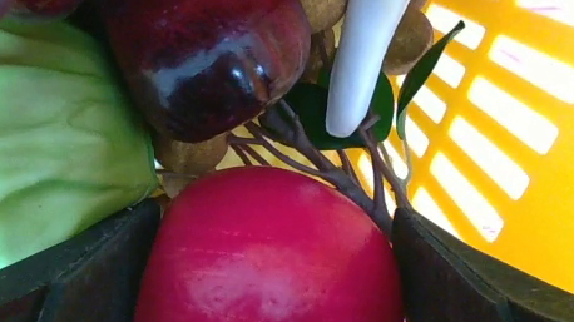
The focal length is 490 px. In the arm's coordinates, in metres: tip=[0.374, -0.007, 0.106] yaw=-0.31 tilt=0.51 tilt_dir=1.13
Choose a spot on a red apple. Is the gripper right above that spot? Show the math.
Red apple: pixel (268, 321)
Where the gripper would land: (272, 210)
Gap right in the picture ≈ -0.004 m
Gap up in the picture ≈ 0.003 m
Picture right, in the arm's axes = (cos(yaw), sin(yaw)) = (cos(-0.31), sin(-0.31)) = (0.952, -0.305)
Picture up, in the arm's axes = (-sin(yaw), cos(yaw)) = (0.305, 0.952)
Move = gap right × picture right + gap up × picture up = -0.004 × (0.952, -0.305) + 0.003 × (0.305, 0.952) = (-0.003, 0.004) m
New position = tip + move = (0.374, -0.007) + (-0.003, 0.004) = (0.371, -0.003) m
Distance to move = √((-0.003)² + 0.004²) = 0.005 m
Lined up (within 0.02 m)? 0.005 < 0.02, so yes
